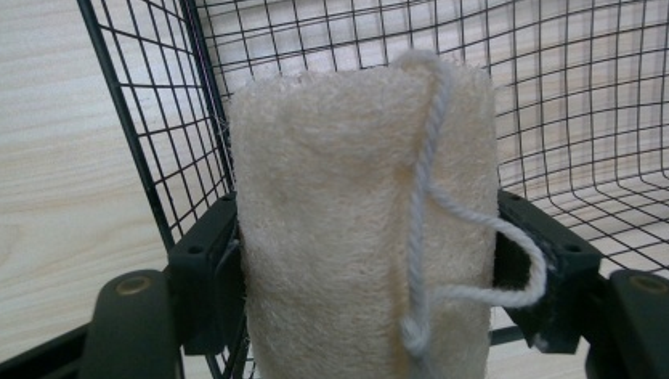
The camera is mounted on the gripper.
For this image, determine the depth of the surface at (640, 50). (Unit: centimetres) Return JSON.
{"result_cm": 17.8}

How far are the surface at (299, 36) and the surface at (4, 225) from each other, in centimetres? Return JSON.
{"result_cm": 17.4}

Compute the depth of the surface at (520, 68) in camera coordinates. (Unit: centimetres) Return JSON.
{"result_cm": 17.6}

What's the camera's distance to the surface at (166, 296), in centimetres? Return JSON.
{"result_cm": 6.2}

